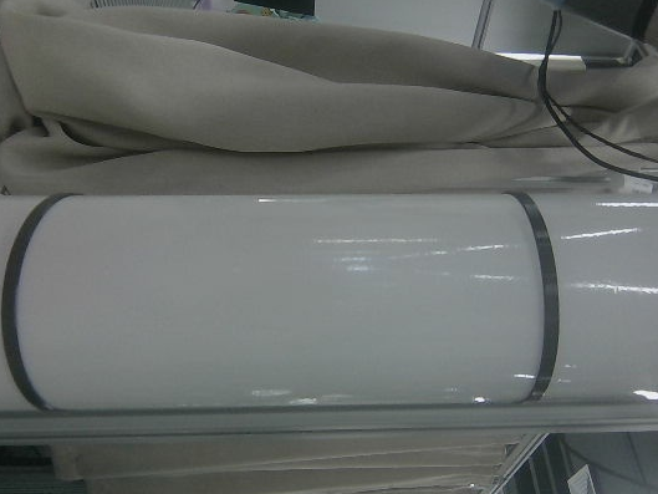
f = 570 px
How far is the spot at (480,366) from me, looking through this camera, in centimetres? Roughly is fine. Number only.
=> 29
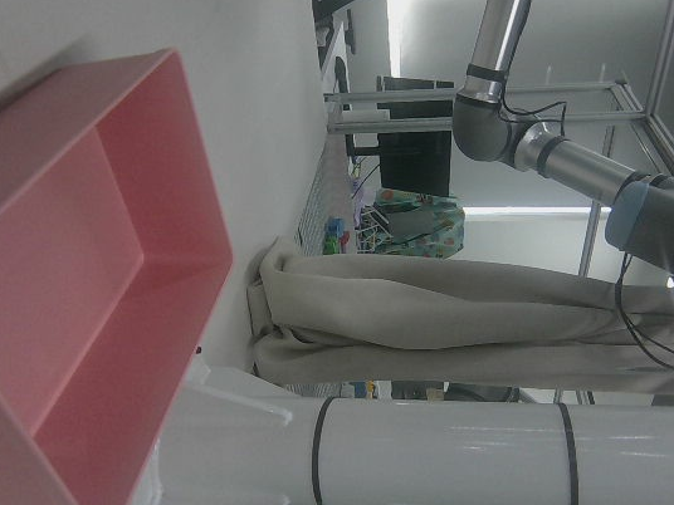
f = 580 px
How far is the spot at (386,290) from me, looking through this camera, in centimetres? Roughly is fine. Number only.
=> 99
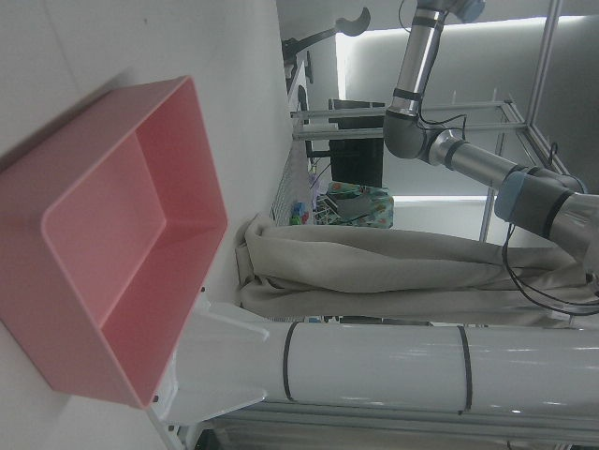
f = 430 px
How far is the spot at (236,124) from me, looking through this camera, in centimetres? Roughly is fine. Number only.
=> 105
